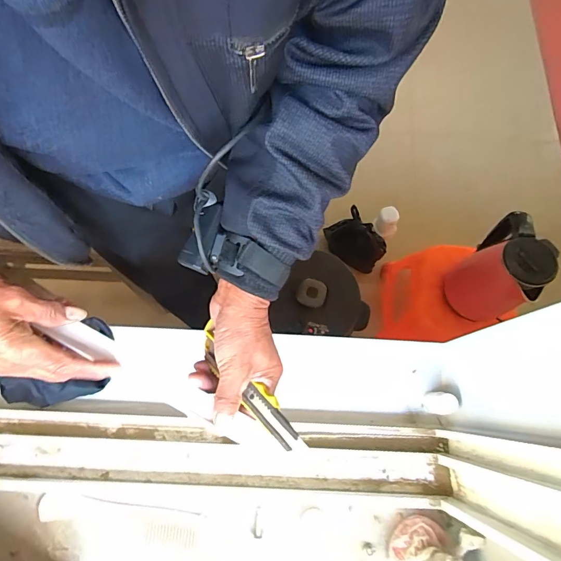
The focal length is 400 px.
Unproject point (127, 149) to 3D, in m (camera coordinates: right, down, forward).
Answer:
(-0.134, -0.116, 0.349)

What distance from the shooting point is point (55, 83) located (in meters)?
0.253

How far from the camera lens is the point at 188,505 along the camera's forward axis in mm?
486

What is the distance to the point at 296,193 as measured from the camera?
33.8 centimetres

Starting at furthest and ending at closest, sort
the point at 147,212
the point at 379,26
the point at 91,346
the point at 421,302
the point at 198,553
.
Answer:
the point at 421,302
the point at 147,212
the point at 198,553
the point at 91,346
the point at 379,26

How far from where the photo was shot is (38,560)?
0.470m

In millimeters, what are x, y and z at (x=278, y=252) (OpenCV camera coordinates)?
(-1, -25, 347)

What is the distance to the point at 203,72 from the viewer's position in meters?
0.249

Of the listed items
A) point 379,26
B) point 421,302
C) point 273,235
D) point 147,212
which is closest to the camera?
point 379,26

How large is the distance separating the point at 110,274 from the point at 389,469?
874mm

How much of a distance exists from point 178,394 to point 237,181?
0.988 feet

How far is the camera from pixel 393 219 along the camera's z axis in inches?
48.34

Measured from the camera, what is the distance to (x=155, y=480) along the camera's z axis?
487 mm

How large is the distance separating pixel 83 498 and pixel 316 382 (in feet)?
1.052

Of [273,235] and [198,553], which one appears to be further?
[198,553]

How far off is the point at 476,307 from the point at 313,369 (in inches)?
23.23

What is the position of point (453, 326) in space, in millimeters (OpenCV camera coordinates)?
(432, 115, 999)

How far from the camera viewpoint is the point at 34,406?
489 millimetres

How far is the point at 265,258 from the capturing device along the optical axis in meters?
0.351

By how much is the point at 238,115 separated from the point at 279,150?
42 mm

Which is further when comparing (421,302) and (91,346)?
(421,302)

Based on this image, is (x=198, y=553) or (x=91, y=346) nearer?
(x=91, y=346)

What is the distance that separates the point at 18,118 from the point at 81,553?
49.0 cm
